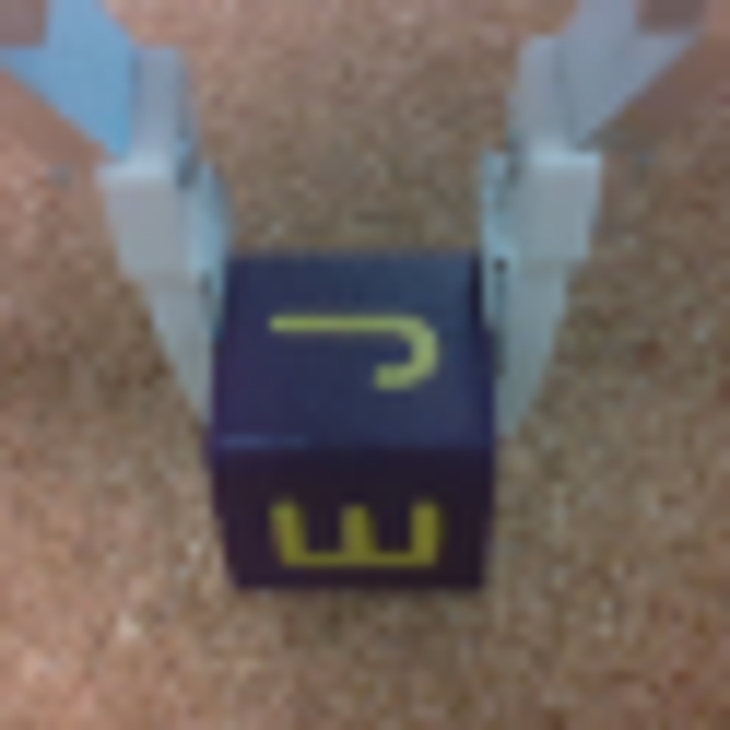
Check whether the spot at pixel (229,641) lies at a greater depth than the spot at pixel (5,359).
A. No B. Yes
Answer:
A. No
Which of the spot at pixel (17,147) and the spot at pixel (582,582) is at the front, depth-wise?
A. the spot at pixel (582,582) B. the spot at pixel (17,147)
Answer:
A. the spot at pixel (582,582)
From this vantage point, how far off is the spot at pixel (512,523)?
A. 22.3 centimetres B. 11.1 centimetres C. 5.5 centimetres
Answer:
A. 22.3 centimetres
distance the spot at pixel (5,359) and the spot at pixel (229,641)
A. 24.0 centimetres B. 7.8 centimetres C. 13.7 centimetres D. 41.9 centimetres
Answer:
B. 7.8 centimetres
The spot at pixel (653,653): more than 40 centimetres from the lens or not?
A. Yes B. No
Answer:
B. No
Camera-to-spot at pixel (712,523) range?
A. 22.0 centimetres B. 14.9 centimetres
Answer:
A. 22.0 centimetres
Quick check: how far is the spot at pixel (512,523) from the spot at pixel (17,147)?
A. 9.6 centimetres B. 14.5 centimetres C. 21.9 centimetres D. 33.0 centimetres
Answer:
B. 14.5 centimetres
